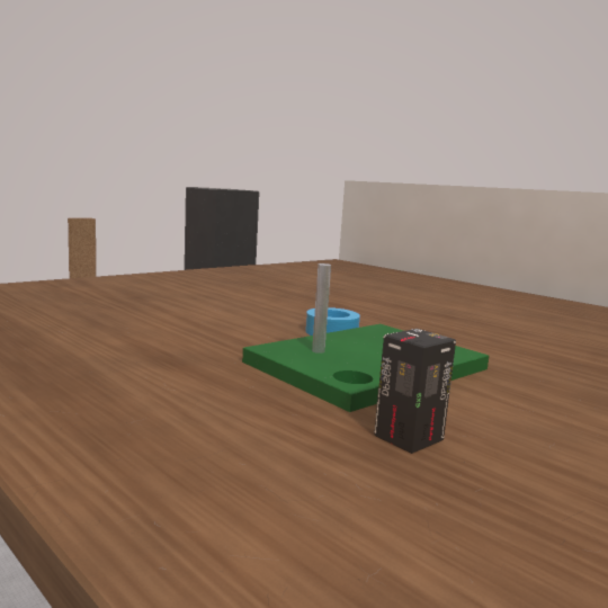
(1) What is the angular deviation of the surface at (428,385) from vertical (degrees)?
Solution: 0
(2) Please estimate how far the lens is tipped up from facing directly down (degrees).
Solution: 78
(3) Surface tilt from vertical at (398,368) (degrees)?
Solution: 0
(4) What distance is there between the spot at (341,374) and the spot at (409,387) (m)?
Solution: 0.098
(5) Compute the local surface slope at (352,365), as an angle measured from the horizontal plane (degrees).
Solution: 1
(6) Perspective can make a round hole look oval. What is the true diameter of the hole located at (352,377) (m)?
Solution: 0.027
